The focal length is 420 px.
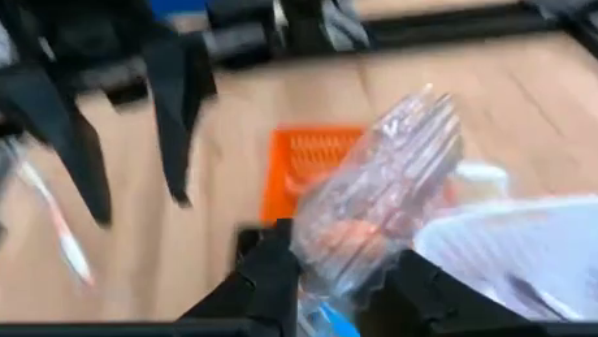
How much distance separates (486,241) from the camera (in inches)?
12.05

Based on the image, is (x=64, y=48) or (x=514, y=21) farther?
(x=514, y=21)

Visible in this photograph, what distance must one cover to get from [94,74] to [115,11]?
0.035 metres

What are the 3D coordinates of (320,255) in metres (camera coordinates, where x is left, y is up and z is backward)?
(-0.004, -0.016, -0.080)

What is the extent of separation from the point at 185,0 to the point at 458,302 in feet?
7.120

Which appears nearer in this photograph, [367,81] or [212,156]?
[212,156]

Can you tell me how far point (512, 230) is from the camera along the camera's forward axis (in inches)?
11.89

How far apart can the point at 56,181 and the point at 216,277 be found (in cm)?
22.3

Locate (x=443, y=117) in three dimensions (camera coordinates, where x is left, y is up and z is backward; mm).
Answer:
(-32, 11, -94)

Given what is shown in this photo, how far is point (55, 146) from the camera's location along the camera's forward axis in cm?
19.1

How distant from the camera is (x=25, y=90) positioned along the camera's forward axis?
0.621 feet

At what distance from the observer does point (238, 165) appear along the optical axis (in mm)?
445

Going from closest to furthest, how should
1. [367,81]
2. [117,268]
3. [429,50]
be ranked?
[117,268], [367,81], [429,50]

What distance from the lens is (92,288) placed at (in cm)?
35.2

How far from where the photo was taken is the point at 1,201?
42.4 centimetres

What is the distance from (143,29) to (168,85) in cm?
3.9

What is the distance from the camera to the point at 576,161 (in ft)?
1.409

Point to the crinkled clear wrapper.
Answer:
(381, 175)
